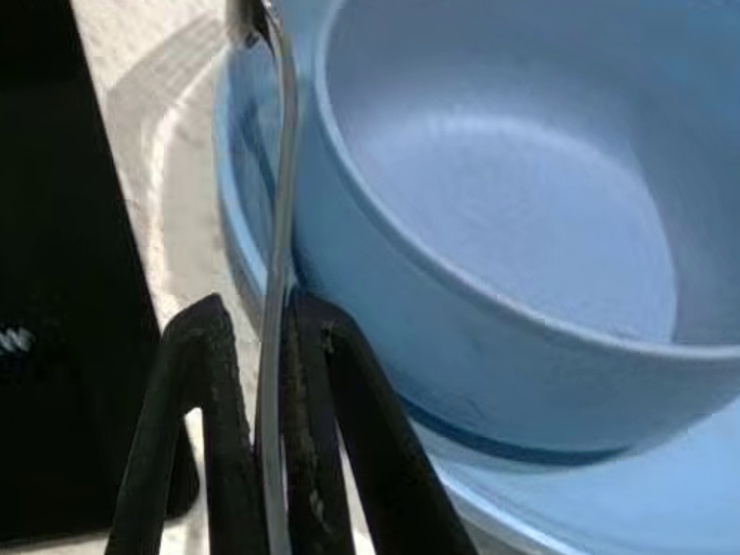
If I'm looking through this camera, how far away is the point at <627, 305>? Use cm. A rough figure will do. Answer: 24 cm
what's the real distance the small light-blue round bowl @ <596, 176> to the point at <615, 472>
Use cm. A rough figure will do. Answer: 8 cm
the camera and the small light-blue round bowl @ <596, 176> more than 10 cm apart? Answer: Yes
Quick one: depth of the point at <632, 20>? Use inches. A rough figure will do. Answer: 10 in
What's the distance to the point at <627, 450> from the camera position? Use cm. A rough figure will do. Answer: 22 cm
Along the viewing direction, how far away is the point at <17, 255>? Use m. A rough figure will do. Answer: 0.20 m
